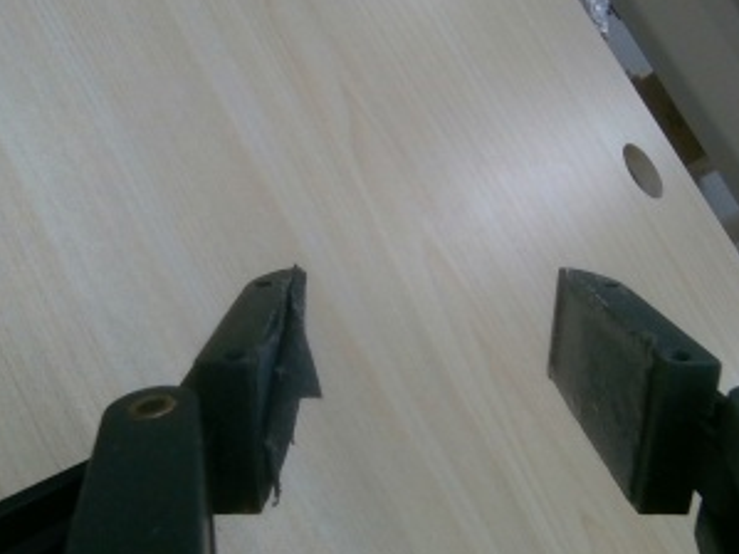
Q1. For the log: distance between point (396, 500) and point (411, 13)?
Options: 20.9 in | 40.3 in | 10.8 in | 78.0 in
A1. 10.8 in

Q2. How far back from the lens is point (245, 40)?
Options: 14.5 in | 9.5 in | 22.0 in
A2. 9.5 in

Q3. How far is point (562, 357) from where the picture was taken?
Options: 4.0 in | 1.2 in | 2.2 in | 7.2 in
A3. 4.0 in

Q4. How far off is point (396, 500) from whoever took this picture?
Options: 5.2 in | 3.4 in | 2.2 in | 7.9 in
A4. 7.9 in

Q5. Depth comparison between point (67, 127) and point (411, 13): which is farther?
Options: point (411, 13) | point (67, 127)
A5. point (411, 13)

